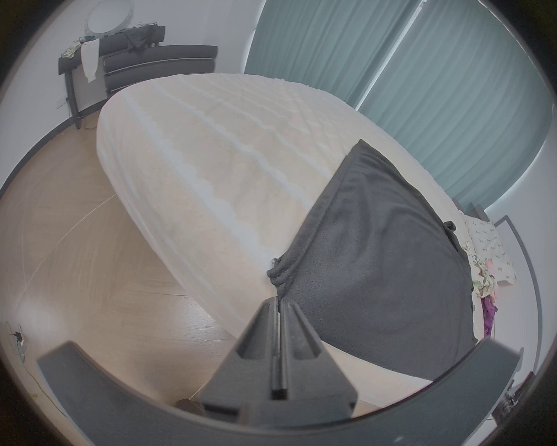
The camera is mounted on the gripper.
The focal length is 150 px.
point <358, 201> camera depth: 6.9 inches
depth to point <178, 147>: 5.5 inches
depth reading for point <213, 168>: 5.5 inches
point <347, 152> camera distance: 10.9 inches
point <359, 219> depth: 6.3 inches
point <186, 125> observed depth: 6.4 inches
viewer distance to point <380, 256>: 5.7 inches
